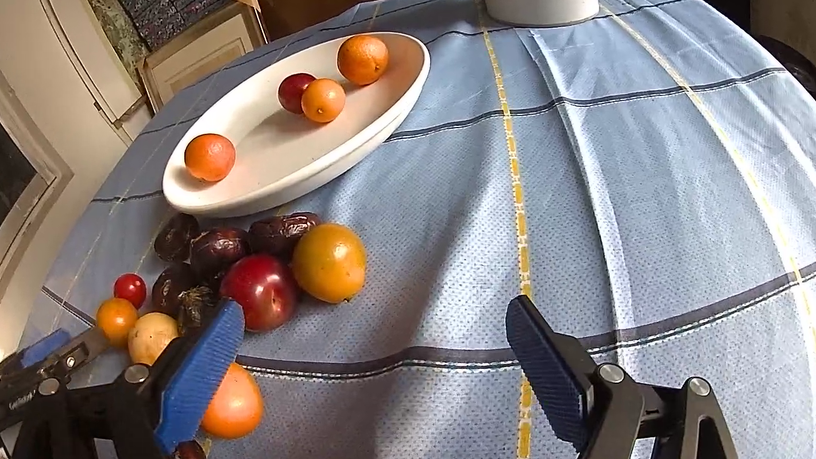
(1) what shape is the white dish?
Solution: a long oval
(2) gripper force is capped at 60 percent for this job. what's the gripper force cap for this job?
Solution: the gripper force is capped at 60 percent.
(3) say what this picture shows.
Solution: a gripper's view of assorted fruit on a cloth-covered table, with some of it in a dish.
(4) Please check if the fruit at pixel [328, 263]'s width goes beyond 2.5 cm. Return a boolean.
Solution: True
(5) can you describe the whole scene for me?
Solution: a table is covered with a blue cloth that has dark and yellow stripes. a white dish near the back has a few round pieces of fruit in it, and more orange, red and dark wrinkled pieces are grouped on the cloth to the left. the gripper's blue-padded fingers reach in from the bottom, and there's some pale furniture in the background.
